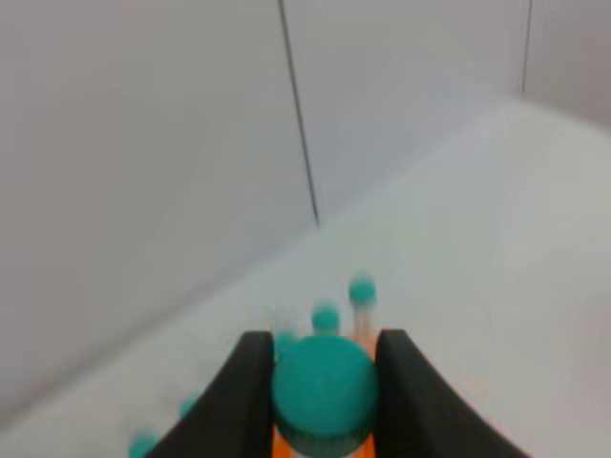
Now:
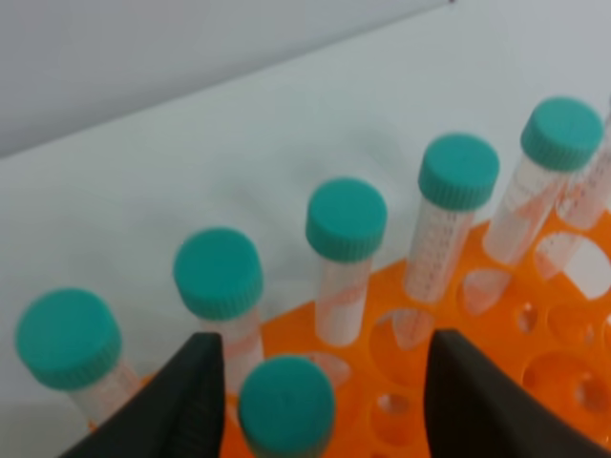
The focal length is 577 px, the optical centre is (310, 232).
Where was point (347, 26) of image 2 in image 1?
[296, 255]
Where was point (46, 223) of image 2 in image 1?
[140, 417]
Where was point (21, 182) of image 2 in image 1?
[122, 395]
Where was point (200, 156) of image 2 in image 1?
[220, 357]
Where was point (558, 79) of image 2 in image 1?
[428, 264]
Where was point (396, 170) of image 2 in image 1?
hidden
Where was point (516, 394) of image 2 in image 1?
on the gripper
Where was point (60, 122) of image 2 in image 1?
[137, 353]
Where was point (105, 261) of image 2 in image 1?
hidden
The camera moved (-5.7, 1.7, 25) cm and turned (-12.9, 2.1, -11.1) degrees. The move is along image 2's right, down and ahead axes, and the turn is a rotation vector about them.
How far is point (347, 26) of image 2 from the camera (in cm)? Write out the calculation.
In image 1: (296, 255)
Lens distortion: small
Corrected for the turn = (296, 255) rotated by (12.9, -2.1, 11.1) degrees = (283, 119)
Parallax in y = 119 - 26 = 93 px
Pixels from centre = 119 - 232 = -113 px
Depth = (focal length * move down - pixels from centre * move ahead) / parallax = (577 * 1.7 - (-113) * 25) / 93 = (980.9 - (-2825)) / 93 = 3805.9 / 93 = 40.9 cm
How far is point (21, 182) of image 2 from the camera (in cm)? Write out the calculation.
In image 1: (122, 395)
Lens distortion: small
Corrected for the turn = (122, 395) rotated by (12.9, -2.1, 11.1) degrees = (89, 223)
Parallax in x = 89 - 21 = 68 px
Pixels from centre = 89 - 310 = -221 px
Depth = (focal length * move right - pixels from centre * move ahead) / parallax = (577 * (-5.7) - (-221) * 25) / 68 = (-3288.9 - (-5525)) / 68 = 2236.1 / 68 = 32.9 cm
